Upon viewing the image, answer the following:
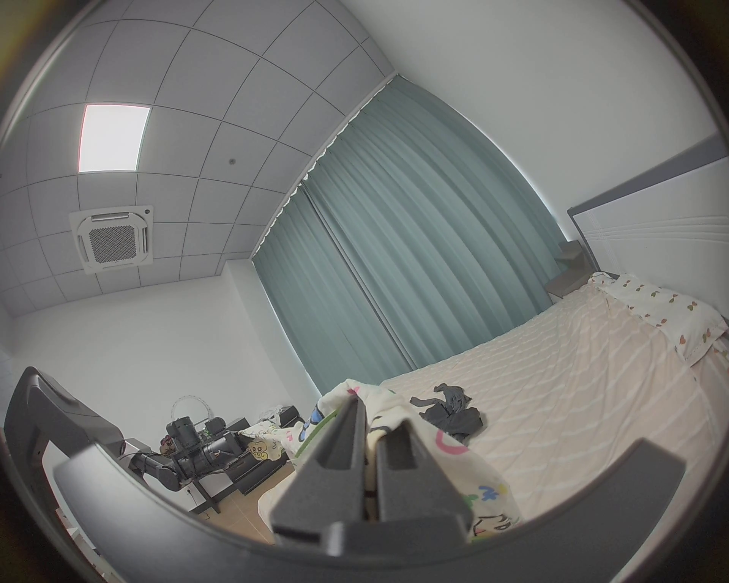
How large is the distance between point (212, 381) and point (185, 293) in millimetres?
1369

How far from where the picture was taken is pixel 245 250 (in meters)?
2.791

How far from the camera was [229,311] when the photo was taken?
8.864 feet

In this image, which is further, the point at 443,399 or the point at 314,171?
the point at 314,171

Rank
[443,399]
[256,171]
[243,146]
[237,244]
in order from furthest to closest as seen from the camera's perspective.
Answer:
[237,244], [256,171], [243,146], [443,399]

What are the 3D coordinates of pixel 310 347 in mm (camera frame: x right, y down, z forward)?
(-738, 772, 2599)

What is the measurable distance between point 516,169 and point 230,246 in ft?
11.268

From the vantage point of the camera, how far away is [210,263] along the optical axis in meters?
2.492

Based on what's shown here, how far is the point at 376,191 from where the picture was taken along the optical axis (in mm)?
1753

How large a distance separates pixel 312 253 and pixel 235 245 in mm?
1334

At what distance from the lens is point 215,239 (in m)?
2.192

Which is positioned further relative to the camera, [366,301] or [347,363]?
[347,363]

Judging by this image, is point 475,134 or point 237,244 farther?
point 237,244

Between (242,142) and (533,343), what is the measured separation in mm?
2646

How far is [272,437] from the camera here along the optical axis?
29.0cm

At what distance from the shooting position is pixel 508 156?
1.096 metres

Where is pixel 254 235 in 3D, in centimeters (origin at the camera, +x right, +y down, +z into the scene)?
(-163.3, -83.6, 265.1)

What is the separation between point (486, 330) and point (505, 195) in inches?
43.36

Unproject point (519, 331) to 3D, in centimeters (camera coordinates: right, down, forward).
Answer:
(98.2, 24.8, 102.6)

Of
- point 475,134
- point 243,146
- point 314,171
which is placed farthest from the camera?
point 314,171

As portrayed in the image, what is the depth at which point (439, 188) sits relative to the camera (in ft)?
4.804

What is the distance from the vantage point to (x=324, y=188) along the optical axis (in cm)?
205.5

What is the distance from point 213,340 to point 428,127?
3.587 m
